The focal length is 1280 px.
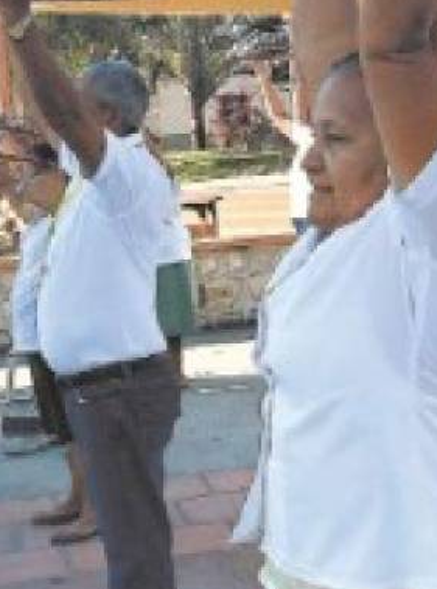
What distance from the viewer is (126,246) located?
3.60 m

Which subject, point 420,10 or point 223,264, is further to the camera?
point 223,264

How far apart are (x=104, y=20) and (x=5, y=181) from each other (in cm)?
2818

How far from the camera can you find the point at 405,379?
66.4 inches

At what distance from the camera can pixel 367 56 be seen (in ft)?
4.74

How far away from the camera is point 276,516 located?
186 centimetres

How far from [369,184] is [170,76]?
130 ft

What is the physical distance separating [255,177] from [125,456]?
26.0m

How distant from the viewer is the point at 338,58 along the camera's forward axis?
7.23 ft

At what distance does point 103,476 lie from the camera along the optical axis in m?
3.53

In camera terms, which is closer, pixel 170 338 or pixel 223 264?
pixel 170 338

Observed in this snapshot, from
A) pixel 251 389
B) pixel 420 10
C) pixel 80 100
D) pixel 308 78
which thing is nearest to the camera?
pixel 420 10

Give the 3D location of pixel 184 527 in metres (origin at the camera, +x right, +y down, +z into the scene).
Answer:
(-0.14, 0.97, 5.41)

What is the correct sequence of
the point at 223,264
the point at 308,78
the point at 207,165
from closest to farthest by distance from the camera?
the point at 308,78
the point at 223,264
the point at 207,165

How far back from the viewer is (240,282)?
1015 cm

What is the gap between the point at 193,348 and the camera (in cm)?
948

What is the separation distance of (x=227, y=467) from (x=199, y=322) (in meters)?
3.88

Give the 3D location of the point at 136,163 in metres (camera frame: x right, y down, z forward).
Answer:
(-0.22, -0.36, 3.48)

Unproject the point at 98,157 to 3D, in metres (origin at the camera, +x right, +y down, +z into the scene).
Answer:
(-0.31, -0.36, 3.32)

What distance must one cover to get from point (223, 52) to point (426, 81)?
3693cm

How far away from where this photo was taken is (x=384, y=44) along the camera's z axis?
1426 mm

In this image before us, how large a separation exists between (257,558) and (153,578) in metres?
1.45

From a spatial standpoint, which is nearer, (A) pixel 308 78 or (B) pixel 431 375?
(B) pixel 431 375
